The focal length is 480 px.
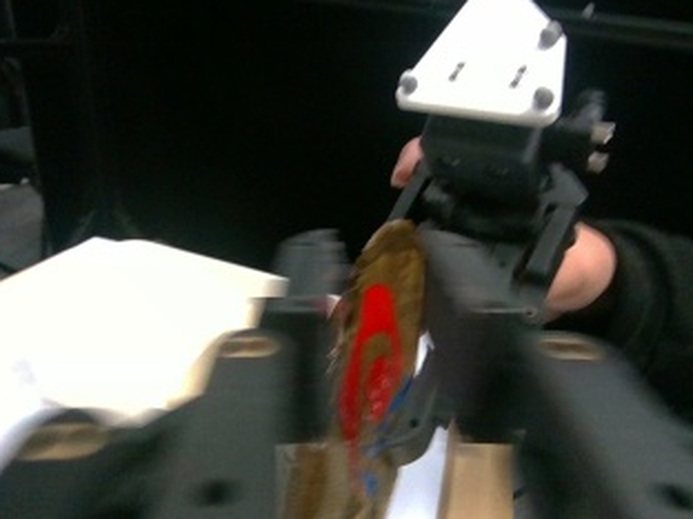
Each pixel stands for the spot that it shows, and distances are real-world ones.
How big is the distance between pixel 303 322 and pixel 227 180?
1.071 metres

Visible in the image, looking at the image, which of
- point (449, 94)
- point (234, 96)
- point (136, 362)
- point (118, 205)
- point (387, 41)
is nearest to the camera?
point (449, 94)

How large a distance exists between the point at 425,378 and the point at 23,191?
2740mm

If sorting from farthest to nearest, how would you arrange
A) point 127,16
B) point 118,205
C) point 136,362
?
point 118,205, point 127,16, point 136,362

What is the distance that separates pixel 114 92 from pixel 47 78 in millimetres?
258

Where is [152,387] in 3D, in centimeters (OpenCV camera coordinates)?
(-14.1, 9.2, 34.5)

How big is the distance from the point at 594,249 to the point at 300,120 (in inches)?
30.46

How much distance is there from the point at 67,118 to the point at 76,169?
153 millimetres

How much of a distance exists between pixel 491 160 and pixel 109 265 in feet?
1.224

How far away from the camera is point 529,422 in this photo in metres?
0.069

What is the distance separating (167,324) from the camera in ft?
1.330

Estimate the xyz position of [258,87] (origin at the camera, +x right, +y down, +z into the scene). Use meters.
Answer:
(-0.183, -0.358, 0.996)

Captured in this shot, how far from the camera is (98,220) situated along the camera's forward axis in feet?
4.422

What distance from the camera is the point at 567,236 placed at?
19.2 cm

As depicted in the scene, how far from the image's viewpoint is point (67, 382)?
351 millimetres

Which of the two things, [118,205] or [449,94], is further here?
[118,205]

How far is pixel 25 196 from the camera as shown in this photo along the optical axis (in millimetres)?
2284

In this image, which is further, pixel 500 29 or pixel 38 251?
pixel 38 251

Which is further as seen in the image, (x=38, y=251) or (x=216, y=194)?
(x=38, y=251)

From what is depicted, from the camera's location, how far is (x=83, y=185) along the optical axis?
1.404 metres

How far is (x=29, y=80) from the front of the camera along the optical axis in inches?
50.56

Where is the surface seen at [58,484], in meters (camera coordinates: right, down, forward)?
(-0.030, 0.024, 0.050)

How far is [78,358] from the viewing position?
0.362 m
